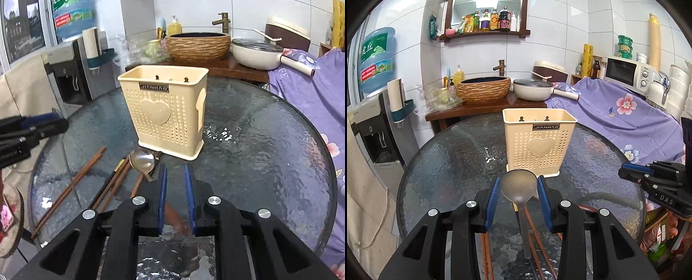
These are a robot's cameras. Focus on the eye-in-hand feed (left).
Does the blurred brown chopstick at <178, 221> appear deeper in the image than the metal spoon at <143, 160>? no
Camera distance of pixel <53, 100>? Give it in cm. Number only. 90.3
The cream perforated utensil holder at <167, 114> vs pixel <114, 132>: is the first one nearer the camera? yes
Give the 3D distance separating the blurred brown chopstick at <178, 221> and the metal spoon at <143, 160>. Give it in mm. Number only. 141
